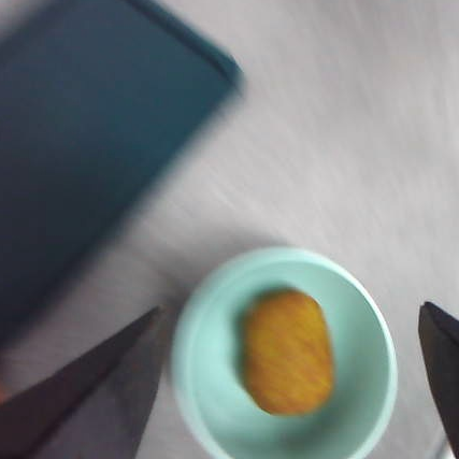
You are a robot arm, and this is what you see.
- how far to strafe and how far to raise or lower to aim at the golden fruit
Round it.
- 1 cm left; 11 cm down
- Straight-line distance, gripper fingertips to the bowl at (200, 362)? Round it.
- 20 cm
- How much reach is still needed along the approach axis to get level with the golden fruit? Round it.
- 13 cm
